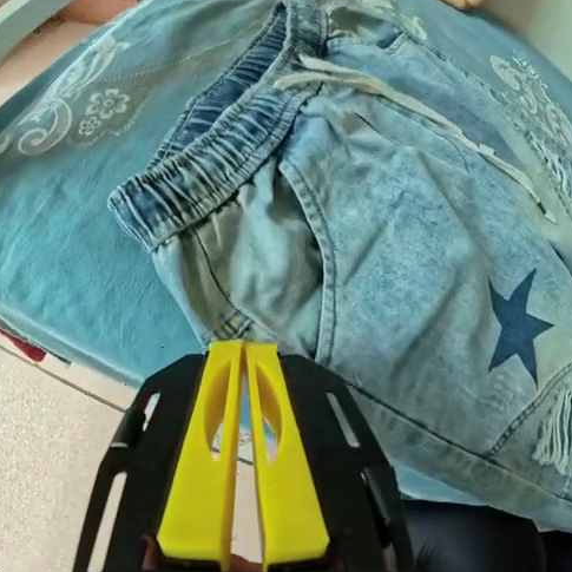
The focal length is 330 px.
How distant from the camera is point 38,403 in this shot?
70.0 centimetres

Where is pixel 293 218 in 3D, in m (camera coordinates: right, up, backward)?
(0.006, 0.055, -0.270)

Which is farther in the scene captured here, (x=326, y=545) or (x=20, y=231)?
(x=20, y=231)

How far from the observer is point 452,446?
10.03 inches

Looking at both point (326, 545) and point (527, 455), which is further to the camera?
point (527, 455)

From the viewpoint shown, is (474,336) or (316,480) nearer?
(316,480)

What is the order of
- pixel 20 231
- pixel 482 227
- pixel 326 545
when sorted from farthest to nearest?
pixel 482 227, pixel 20 231, pixel 326 545

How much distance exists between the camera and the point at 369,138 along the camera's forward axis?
0.996ft

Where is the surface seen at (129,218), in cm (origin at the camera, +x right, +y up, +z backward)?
(-11.0, 5.2, -22.0)

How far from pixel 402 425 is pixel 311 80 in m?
0.338

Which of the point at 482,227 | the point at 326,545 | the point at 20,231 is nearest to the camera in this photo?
the point at 326,545

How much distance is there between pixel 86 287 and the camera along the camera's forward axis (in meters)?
0.230

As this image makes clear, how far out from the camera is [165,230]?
8.77 inches

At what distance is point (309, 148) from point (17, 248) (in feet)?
0.861

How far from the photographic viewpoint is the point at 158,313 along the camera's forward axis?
237 mm

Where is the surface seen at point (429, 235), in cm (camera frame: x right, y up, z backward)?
(12.9, 4.9, -28.9)

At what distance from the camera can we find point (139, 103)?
0.965 ft

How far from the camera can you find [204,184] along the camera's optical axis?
0.804 ft

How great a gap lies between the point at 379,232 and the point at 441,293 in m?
0.076

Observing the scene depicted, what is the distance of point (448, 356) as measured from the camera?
0.921ft

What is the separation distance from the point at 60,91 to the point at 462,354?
488 mm

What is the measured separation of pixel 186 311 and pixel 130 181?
106mm
